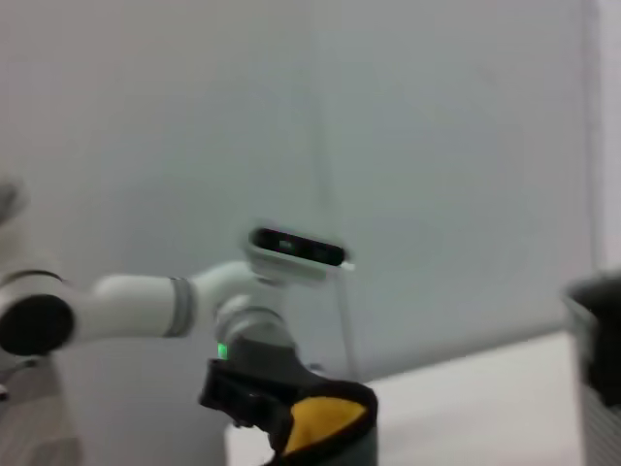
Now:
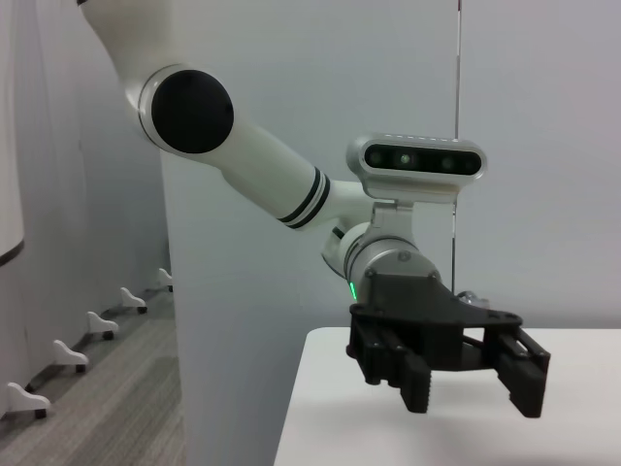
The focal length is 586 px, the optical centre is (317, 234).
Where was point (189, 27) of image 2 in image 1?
[59, 160]
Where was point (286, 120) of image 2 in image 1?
[179, 232]
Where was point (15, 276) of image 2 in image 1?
out of view
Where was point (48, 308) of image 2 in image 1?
out of view
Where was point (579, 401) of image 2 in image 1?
[499, 444]
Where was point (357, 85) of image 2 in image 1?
[243, 188]
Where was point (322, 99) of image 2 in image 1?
[211, 206]
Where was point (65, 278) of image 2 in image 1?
out of view
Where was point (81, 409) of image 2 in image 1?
out of view
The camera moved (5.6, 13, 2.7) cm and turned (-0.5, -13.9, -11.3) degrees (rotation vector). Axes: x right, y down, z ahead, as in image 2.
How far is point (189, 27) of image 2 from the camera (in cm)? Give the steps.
In image 1: (59, 160)
Lens distortion: small
With the camera's turn undone = (59, 160) rotated by (0.5, 13.9, 11.3) degrees = (232, 128)
Shift in y = 128 - 27 = 101 px
Pixels from centre = 128 - 234 = -106 px
Depth = (focal length × move down - pixels from centre × move ahead) / shift = (586 × 13 - (-106) × 2.7) / 101 = (7618 - (-286.2)) / 101 = 7904.2 / 101 = 78.3 cm
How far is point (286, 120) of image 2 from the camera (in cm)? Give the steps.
In image 1: (179, 232)
Lens distortion: small
With the camera's turn undone = (179, 232) rotated by (0.5, 13.9, 11.3) degrees = (326, 215)
Shift in y = 215 - 120 = 95 px
Pixels from centre = 215 - 234 = -19 px
Depth = (focal length × move down - pixels from centre × move ahead) / shift = (586 × 13 - (-19) × 2.7) / 95 = (7618 - (-51.3)) / 95 = 7669.3 / 95 = 80.7 cm
